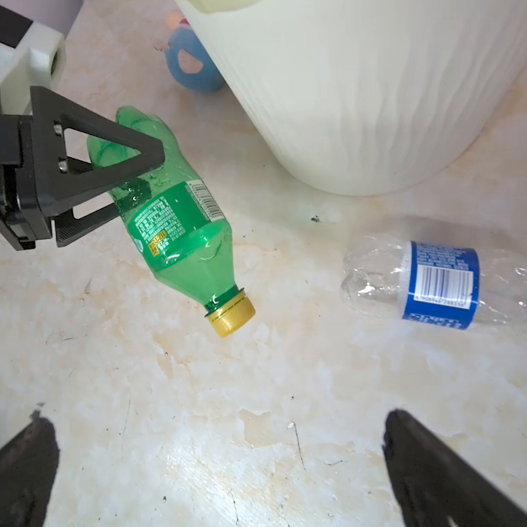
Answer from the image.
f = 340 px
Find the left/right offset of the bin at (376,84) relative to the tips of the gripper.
Right: 8.4 centimetres.

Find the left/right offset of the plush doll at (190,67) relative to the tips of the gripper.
Left: 2.8 centimetres.

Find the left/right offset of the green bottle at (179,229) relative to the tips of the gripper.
Left: 2.3 centimetres.

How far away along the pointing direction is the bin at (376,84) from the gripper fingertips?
12.6 centimetres.

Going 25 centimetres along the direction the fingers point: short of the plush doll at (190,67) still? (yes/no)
Yes.

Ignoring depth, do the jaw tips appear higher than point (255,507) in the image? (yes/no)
Yes.

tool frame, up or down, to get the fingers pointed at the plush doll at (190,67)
Up.

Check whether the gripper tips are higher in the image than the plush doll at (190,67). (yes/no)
No.

